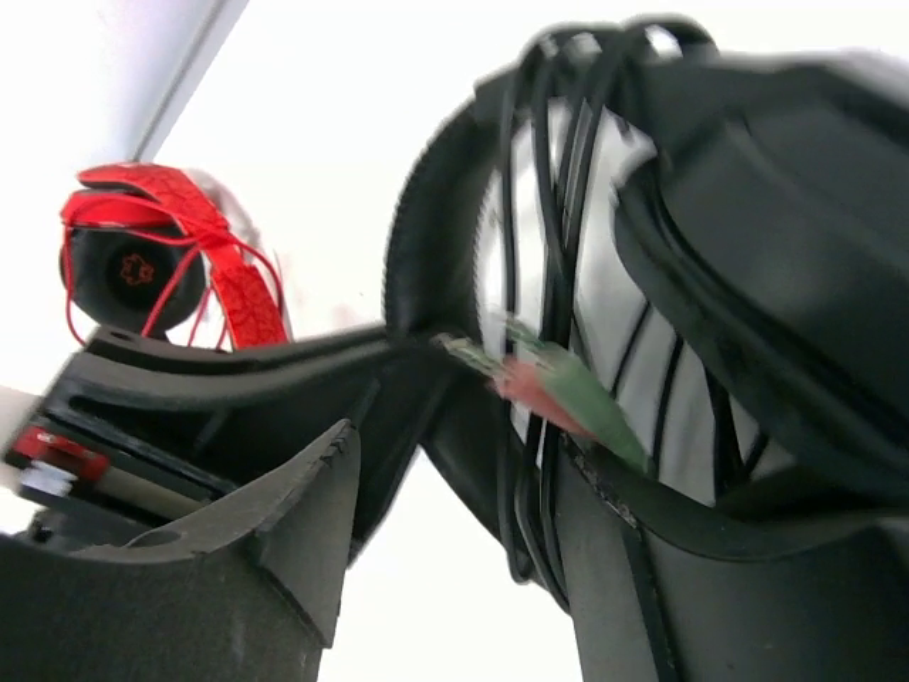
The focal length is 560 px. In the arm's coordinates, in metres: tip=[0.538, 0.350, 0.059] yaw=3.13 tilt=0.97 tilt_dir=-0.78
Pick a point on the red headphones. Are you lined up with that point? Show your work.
Red headphones: pixel (139, 226)
Where the gripper would land, going straight down: (592, 381)
Offset right in the picture ≈ -0.274 m
Offset up in the picture ≈ 0.052 m
Picture right, in the arm's axes = (cos(yaw), sin(yaw)) = (cos(3.13), sin(3.13)) = (-1.000, 0.012)
Picture up, in the arm's axes = (-sin(yaw), cos(yaw)) = (-0.012, -1.000)
Move = offset right × picture right + offset up × picture up = -0.274 × (-1.000, 0.012) + 0.052 × (-0.012, -1.000) = (0.273, -0.055) m
New position = tip + move = (0.538, 0.350) + (0.273, -0.055) = (0.811, 0.295) m
Length of the move = √(0.273² + (-0.055)²) = 0.278 m
Lined up (within 0.02 m)? 0.278 ≥ 0.02, so no
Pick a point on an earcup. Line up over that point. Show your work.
Earcup: pixel (121, 270)
Where the gripper would land, going straight down: (592, 381)
Offset right in the picture ≈ -0.341 m
Offset up in the picture ≈ 0.021 m
Picture right, in the arm's axes = (cos(yaw), sin(yaw)) = (cos(3.13), sin(3.13)) = (-1.000, 0.012)
Picture up, in the arm's axes = (-sin(yaw), cos(yaw)) = (-0.012, -1.000)
Move = offset right × picture right + offset up × picture up = -0.341 × (-1.000, 0.012) + 0.021 × (-0.012, -1.000) = (0.341, -0.025) m
New position = tip + move = (0.538, 0.350) + (0.341, -0.025) = (0.879, 0.325) m
Length of the move = √(0.341² + (-0.025)²) = 0.342 m
Already lined up (within 0.02 m)? 0.342 ≥ 0.02, so no
